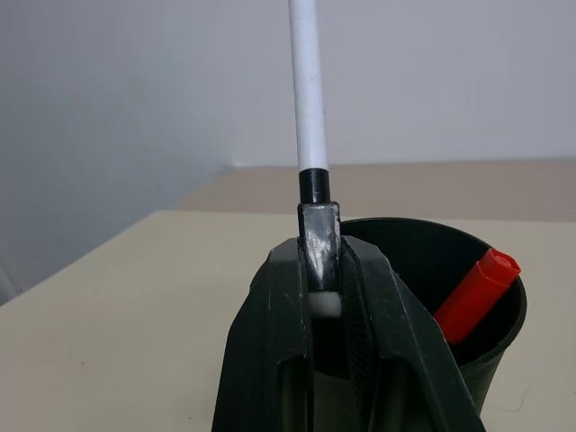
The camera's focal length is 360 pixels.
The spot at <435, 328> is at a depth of 6.4 centimeters.
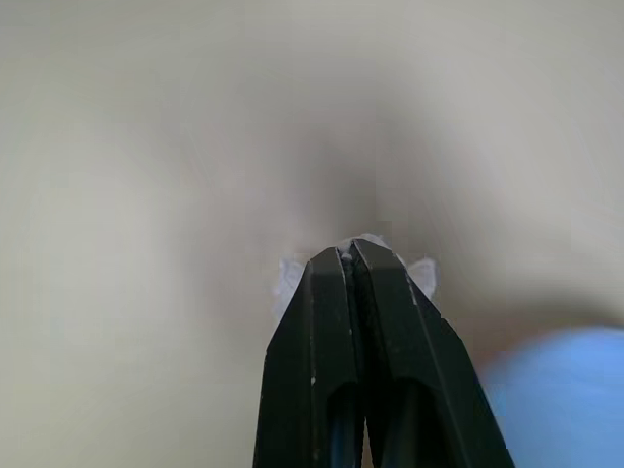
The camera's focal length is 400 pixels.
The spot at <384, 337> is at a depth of 6.2 centimeters.
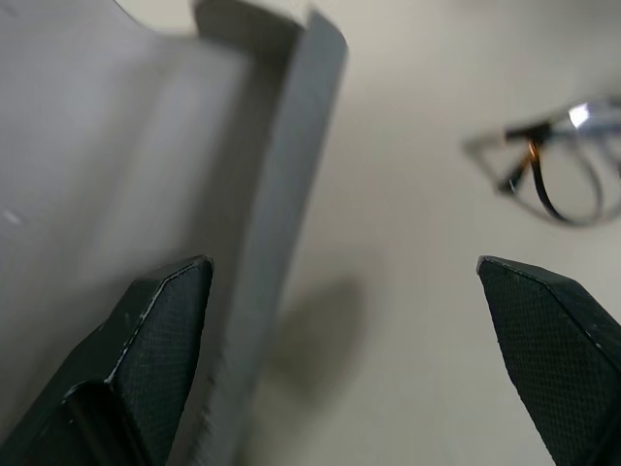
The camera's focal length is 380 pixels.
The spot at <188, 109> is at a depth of 14.3 centimeters.
